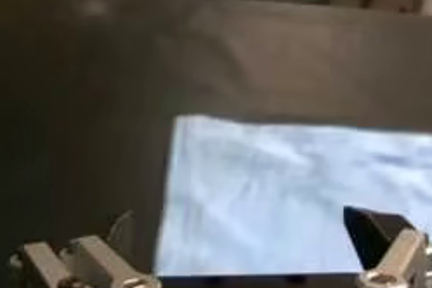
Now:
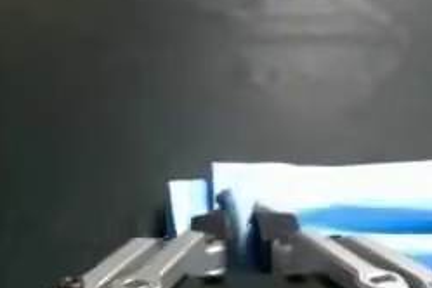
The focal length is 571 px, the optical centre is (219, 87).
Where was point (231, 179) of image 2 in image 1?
hidden
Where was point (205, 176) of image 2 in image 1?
hidden
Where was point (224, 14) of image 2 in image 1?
[210, 85]
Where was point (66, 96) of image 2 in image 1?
[49, 166]
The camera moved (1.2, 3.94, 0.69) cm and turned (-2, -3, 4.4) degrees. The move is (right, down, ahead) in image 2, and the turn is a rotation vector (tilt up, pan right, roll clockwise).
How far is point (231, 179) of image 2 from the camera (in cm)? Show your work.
In image 1: hidden, so can't triangulate
Depth ≈ 27.6 cm
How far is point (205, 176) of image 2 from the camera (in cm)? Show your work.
In image 1: hidden, so can't triangulate
Depth ≈ 30.0 cm
